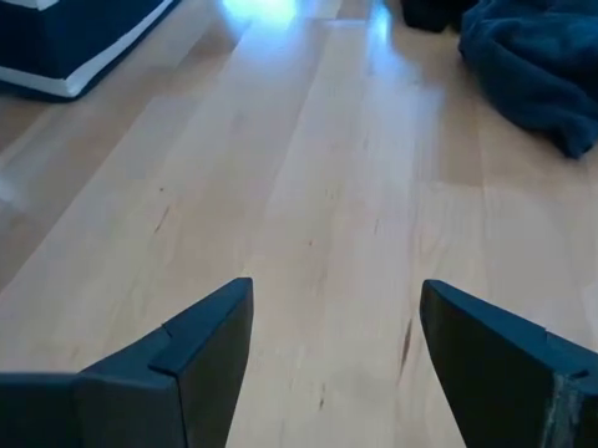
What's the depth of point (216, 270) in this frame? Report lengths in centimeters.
About 24.4 cm from the camera.

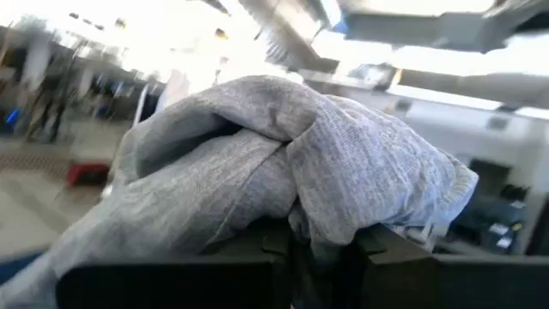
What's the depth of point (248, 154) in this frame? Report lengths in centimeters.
About 8.1 cm from the camera.

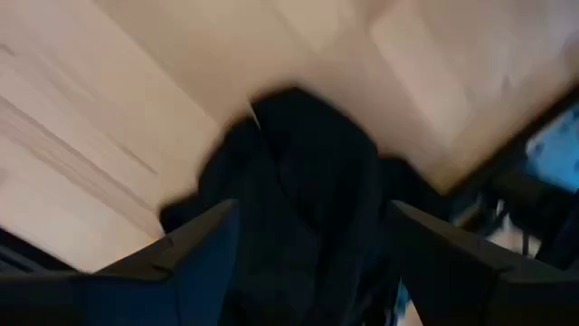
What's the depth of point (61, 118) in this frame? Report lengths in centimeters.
About 22.1 cm from the camera.

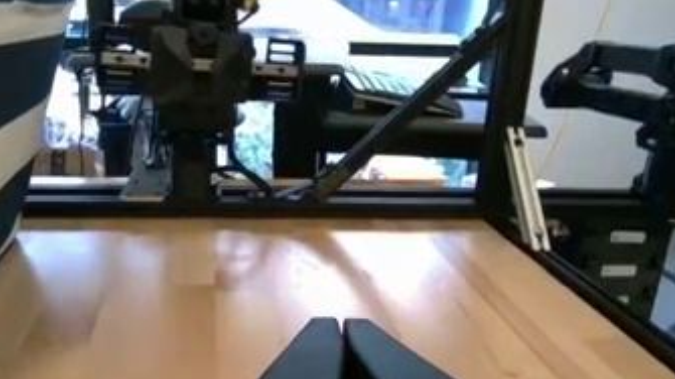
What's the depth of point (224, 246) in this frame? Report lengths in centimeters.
About 65.4 cm from the camera.

